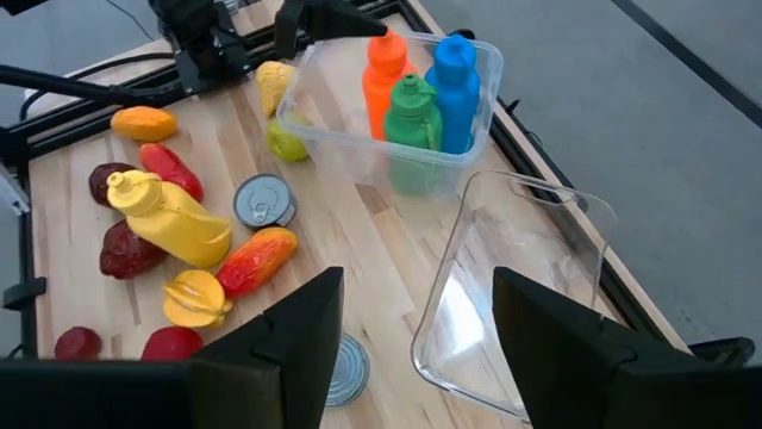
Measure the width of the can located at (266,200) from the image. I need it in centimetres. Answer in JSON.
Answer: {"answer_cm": 9.1}
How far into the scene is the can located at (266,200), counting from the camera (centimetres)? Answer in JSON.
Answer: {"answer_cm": 56.2}
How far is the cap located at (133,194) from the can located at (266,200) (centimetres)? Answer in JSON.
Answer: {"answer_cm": 18.3}
